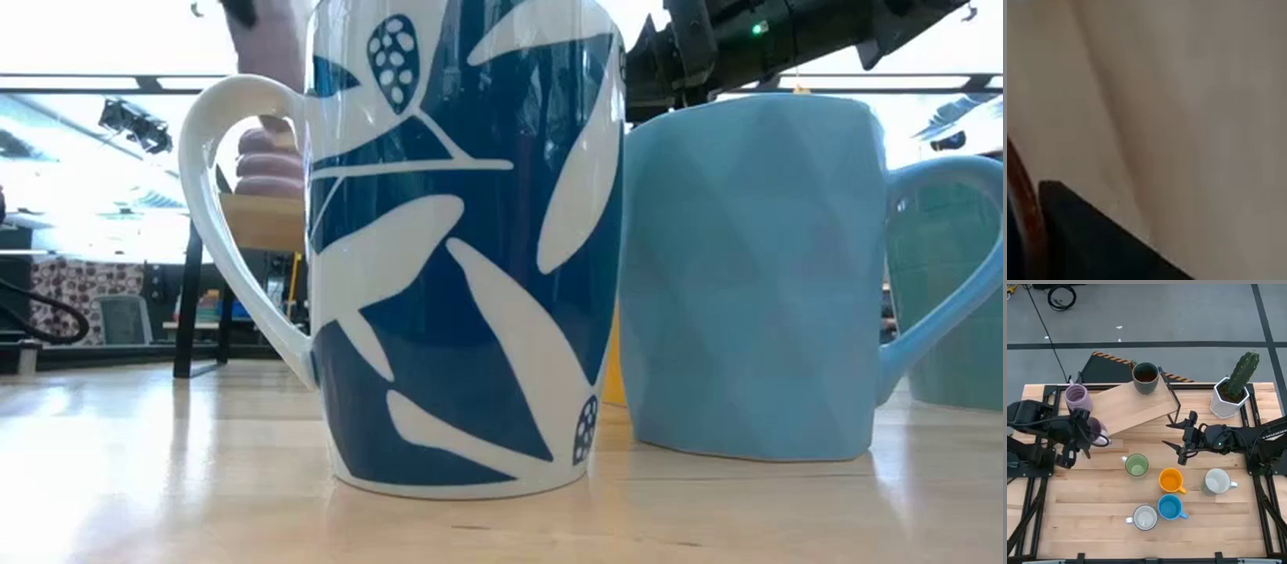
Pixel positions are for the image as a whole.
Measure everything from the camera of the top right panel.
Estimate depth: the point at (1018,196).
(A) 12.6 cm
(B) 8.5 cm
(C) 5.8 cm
(B)
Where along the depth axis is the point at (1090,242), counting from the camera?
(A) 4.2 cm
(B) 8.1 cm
(B)
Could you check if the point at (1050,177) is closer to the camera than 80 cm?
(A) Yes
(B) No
(A)
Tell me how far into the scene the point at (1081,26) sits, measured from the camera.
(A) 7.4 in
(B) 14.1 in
(B)
